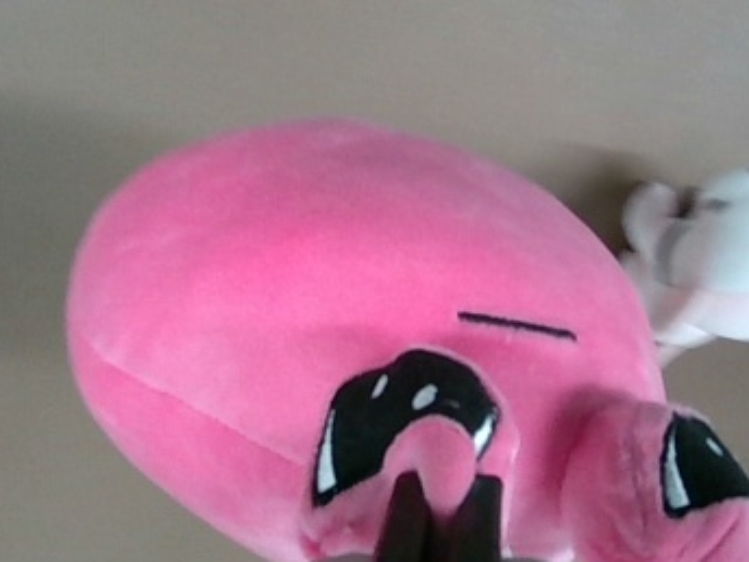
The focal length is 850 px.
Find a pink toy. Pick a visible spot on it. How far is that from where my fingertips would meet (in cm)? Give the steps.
Where the fingertips would meet: at (445, 555), depth ≈ 16.4 cm
Pink toy: at (321, 308), depth ≈ 20.7 cm
Forward = object depth - fingertip depth = 20.7 - 16.4 = 4.3 cm
Right of the fingertips ≈ -3.3 cm
Down from the fingertips ≈ -4.5 cm
Distance = sqrt(forward^2 + right^2 + down^2) = sqrt(4.3^2 + (-3.3)^2 + (-4.5)^2) = 7.0 cm
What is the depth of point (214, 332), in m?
0.201
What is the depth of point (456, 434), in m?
0.169
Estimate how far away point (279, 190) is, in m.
0.221
